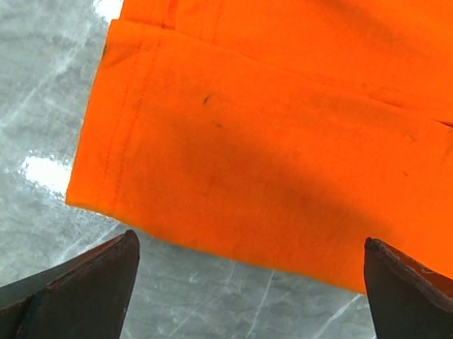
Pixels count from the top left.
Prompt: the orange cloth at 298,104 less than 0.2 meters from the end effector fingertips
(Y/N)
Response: Y

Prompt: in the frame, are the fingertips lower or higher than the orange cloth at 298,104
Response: lower

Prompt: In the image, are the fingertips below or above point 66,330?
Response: above

